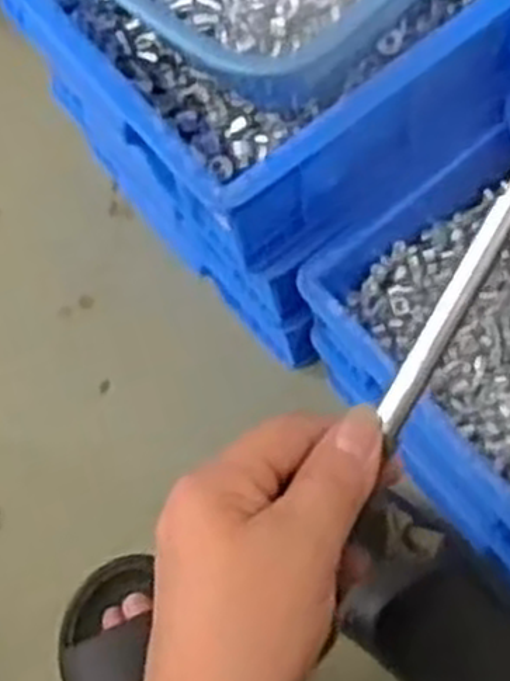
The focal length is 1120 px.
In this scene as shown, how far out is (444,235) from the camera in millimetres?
791

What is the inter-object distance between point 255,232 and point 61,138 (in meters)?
0.376

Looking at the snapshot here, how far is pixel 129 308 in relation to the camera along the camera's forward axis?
96.6 centimetres

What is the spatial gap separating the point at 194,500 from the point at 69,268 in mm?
645

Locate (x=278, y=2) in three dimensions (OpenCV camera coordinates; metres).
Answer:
(0.016, -0.216, 0.723)

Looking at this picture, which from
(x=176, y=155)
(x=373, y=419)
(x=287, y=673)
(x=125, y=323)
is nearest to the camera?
(x=287, y=673)

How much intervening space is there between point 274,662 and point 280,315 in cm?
51.3

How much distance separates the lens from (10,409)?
952mm

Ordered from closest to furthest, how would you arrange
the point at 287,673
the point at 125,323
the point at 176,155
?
the point at 287,673
the point at 176,155
the point at 125,323

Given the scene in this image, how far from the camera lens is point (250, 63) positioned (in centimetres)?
70.7

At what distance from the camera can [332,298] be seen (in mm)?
729

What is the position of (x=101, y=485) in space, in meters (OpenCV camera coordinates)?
(-0.125, 0.119, 0.935)

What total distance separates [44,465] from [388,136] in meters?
0.402

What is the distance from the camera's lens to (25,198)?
1019 mm

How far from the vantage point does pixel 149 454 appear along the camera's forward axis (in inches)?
36.96

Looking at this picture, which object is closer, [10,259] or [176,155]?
[176,155]

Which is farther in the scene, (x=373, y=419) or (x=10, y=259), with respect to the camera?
(x=10, y=259)

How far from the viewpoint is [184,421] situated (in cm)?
94.6

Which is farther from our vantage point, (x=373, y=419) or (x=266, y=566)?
(x=373, y=419)

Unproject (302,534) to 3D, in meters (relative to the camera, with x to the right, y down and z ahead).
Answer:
(0.015, 0.060, 0.346)

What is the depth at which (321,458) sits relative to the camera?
0.373 metres

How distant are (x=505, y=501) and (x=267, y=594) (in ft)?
1.200

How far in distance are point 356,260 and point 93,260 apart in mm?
301
